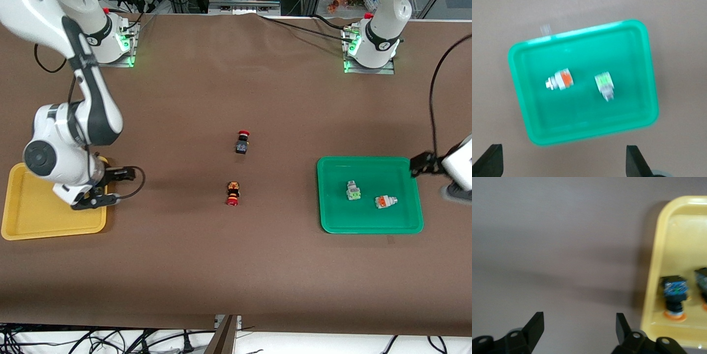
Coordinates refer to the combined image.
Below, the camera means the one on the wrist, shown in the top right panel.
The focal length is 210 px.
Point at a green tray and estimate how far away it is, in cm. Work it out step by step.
Location: (631, 47)
Opposite edges: (517, 97), (653, 69)
Apparent span = sqrt((653 - 517)^2 + (97 - 69)^2) = 139 px
Physical span ≈ 33.4 cm
Depth = focal length * physical span / apparent span = 210 * 33.4 / 139 = 50.5 cm
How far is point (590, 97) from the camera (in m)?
0.539
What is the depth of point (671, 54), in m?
0.513
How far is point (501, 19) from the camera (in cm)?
50.2
